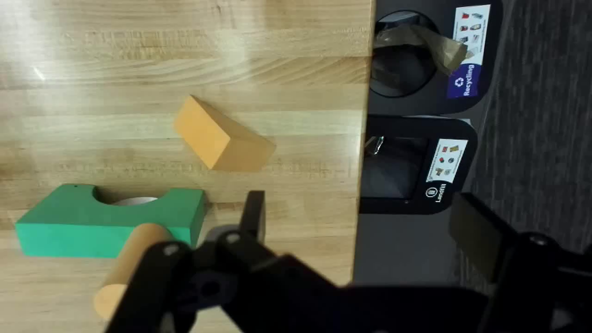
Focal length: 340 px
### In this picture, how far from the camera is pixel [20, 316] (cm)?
The distance from the camera to pixel [20, 316] is 43.6 cm.

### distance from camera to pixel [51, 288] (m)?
The distance from the camera to pixel [51, 288] is 0.421 m.

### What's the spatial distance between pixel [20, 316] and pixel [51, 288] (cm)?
Measured in 3D, the distance from pixel [20, 316] to pixel [51, 288] is 6.7 cm.

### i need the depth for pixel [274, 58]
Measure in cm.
The distance between the lens and pixel [274, 58] is 32.6 cm.

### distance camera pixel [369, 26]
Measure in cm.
The depth of pixel [369, 26] is 32.0 cm.

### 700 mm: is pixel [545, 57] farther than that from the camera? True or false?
True.

